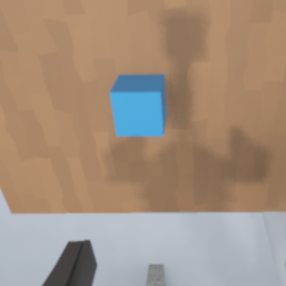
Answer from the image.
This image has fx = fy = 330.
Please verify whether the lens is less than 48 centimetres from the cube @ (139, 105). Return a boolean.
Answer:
true
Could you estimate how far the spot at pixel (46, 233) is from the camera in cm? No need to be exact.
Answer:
about 179 centimetres
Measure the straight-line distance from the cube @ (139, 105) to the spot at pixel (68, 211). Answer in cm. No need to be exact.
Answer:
about 22 centimetres
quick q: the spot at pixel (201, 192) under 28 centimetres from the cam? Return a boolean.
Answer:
false
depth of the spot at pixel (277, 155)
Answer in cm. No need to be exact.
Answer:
about 36 centimetres
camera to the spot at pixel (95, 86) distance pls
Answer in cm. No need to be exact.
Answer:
about 35 centimetres
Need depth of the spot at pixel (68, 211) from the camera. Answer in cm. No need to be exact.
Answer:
about 45 centimetres
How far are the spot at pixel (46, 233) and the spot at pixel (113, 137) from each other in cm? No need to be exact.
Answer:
about 156 centimetres
